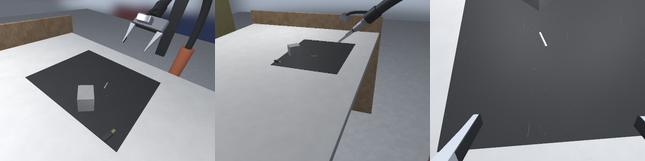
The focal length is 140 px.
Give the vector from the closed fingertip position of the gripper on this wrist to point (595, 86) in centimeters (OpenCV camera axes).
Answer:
(8.6, -1.8, 13.9)

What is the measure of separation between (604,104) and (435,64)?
0.314 m

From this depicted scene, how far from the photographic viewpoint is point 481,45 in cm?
27.1

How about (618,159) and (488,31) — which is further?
(488,31)

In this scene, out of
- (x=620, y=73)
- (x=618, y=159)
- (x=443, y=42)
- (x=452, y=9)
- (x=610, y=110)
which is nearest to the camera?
(x=618, y=159)

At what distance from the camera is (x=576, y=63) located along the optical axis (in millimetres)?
253

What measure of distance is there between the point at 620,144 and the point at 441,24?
0.407m

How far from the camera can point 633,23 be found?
287 mm

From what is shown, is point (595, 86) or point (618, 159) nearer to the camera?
point (618, 159)

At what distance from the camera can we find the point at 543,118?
215 mm

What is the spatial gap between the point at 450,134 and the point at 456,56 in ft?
0.469

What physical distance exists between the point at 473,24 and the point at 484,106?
0.614ft

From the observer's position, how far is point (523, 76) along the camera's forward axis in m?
0.244

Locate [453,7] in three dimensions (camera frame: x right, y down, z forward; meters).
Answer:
(-0.196, -0.170, 0.316)

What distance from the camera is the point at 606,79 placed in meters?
0.239

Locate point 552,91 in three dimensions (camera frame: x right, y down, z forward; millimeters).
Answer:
(26, 19, 232)

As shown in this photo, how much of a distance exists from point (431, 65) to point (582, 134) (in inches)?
11.67

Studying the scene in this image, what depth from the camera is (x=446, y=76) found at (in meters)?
0.248

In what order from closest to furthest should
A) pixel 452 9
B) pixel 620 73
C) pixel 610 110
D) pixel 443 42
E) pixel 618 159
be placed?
1. pixel 618 159
2. pixel 610 110
3. pixel 620 73
4. pixel 443 42
5. pixel 452 9

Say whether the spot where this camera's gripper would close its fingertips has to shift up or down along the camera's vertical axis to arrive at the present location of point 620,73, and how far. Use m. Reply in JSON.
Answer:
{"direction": "up", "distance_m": 0.040}

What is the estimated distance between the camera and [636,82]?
23.6 cm

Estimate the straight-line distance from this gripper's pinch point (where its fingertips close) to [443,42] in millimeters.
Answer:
293

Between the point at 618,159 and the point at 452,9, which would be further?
the point at 452,9

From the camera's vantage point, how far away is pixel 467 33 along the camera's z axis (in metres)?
0.284

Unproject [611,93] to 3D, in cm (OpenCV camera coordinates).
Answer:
(12.4, 2.2, 22.9)

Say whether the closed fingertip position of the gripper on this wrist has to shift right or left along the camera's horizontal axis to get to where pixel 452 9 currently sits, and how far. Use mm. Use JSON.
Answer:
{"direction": "left", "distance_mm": 210}

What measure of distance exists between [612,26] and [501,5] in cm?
25.1
